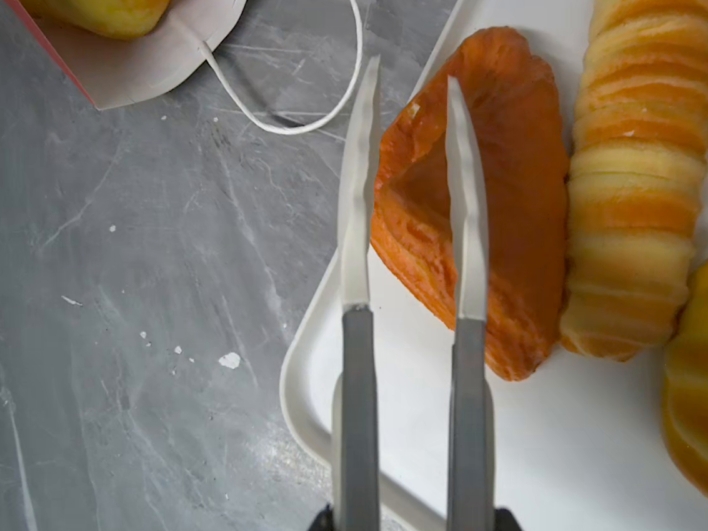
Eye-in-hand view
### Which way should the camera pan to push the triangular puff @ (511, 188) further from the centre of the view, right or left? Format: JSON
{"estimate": "left"}

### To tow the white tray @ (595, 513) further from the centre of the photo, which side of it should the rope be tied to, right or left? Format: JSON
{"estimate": "right"}

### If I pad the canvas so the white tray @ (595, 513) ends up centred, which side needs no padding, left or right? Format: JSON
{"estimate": "left"}

